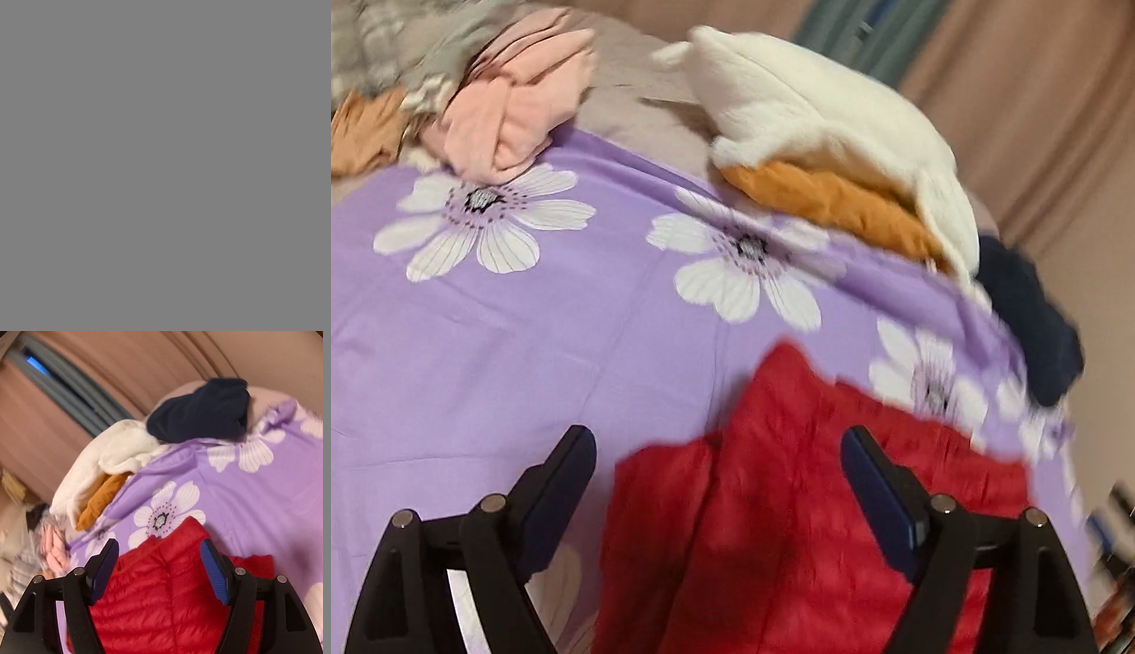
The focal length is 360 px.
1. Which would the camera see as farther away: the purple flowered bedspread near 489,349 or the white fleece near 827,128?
the white fleece
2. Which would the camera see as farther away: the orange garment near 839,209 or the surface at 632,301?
the orange garment near 839,209
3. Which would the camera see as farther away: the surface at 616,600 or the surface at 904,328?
the surface at 904,328
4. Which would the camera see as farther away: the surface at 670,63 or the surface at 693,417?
the surface at 670,63
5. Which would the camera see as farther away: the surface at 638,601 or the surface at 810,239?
the surface at 810,239
